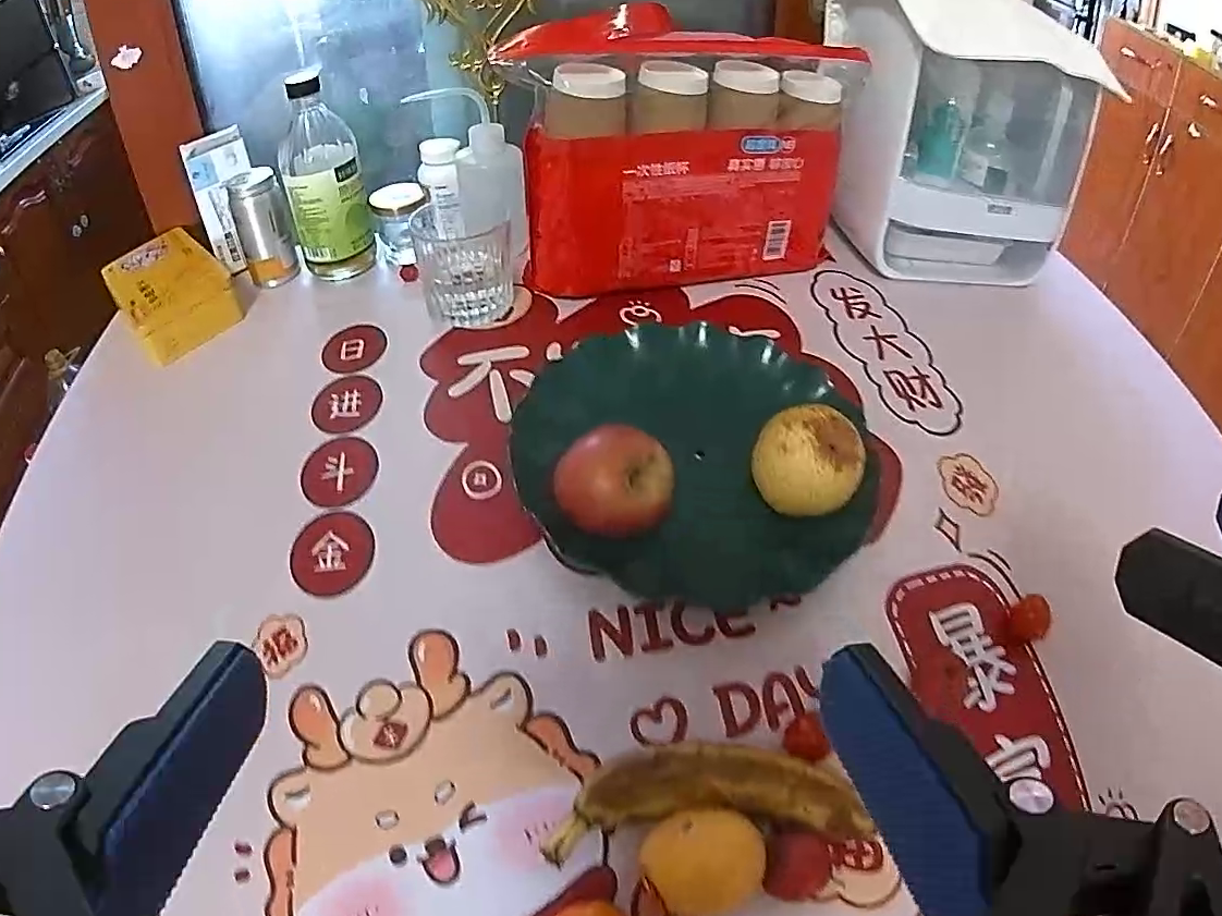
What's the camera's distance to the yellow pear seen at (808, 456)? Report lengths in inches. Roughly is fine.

About 14 inches

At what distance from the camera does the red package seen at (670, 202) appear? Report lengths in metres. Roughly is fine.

About 0.50 metres

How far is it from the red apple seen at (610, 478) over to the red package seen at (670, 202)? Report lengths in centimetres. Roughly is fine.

About 27 centimetres

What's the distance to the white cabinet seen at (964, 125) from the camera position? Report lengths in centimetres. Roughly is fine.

About 46 centimetres

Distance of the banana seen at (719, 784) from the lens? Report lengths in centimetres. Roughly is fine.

About 27 centimetres

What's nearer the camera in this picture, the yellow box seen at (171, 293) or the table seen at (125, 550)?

The table

